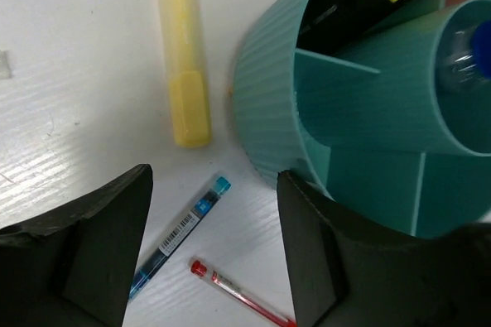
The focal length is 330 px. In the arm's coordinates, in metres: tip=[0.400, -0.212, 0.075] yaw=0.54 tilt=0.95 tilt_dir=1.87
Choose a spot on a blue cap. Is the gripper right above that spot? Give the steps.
Blue cap: at (480, 41)
Going straight down, the gripper lands at: (185, 167)
Error right in the image ≈ 0.086 m
Error up in the image ≈ 0.054 m
Image right, in the arm's axes = (cos(yaw), sin(yaw)) = (cos(0.54), sin(0.54)) = (0.858, 0.514)
Image up, in the arm's axes = (-sin(yaw), cos(yaw)) = (-0.514, 0.858)
Move = error right · image right + error up · image up = 0.086 · (0.858, 0.514) + 0.054 · (-0.514, 0.858) = (0.046, 0.091) m
Goal = tip + move = (0.400, -0.212) + (0.046, 0.091) = (0.446, -0.121) m
Length of the move = √(0.046² + 0.091²) = 0.102 m
Lined up (within 0.02 m)? 0.102 ≥ 0.02, so no
